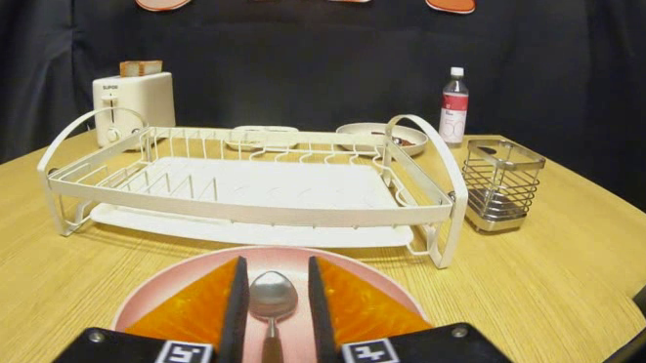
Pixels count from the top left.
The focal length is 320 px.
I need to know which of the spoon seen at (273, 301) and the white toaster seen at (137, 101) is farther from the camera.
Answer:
The white toaster is the more distant one.
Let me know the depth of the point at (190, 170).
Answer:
I'd say 44.9 cm.
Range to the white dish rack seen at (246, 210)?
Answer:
Maybe 25.7 cm.
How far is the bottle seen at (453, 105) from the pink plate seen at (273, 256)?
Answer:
Around 54.6 cm.
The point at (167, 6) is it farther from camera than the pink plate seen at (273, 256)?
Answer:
yes
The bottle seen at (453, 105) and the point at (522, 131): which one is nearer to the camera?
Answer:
The bottle seen at (453, 105) sits closer.
